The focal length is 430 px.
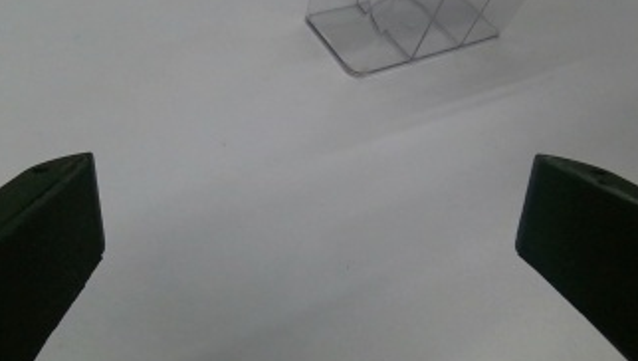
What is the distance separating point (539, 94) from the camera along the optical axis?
10.71 inches

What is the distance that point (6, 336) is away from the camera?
0.195 feet

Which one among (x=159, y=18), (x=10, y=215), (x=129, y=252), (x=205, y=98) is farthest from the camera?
(x=159, y=18)

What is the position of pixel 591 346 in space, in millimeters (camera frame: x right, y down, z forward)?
(109, 67, 185)

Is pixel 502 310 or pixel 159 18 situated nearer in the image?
pixel 502 310

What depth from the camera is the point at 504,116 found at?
0.829ft

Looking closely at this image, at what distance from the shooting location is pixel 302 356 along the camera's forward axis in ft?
0.508

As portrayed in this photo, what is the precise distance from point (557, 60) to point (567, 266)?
25.6 centimetres

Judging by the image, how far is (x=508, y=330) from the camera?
0.181m

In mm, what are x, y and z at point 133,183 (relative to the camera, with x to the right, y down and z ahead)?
(-79, 1, 176)

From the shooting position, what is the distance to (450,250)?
0.195 m

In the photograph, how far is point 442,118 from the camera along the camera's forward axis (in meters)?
0.242

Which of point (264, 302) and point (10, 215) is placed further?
point (264, 302)

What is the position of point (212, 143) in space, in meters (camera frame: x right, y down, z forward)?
(-0.050, -0.017, 0.197)

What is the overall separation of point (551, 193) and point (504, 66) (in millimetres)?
216

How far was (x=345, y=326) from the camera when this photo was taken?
0.165 meters

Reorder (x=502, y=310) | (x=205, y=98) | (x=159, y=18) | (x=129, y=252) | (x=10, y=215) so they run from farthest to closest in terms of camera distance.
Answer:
(x=159, y=18) > (x=205, y=98) > (x=502, y=310) > (x=129, y=252) > (x=10, y=215)

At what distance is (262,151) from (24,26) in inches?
5.77

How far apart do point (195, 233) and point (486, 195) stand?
0.461 ft

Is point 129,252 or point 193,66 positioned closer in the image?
point 129,252

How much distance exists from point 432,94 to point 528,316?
0.410ft

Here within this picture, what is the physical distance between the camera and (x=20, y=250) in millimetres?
61

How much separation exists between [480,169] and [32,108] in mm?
219
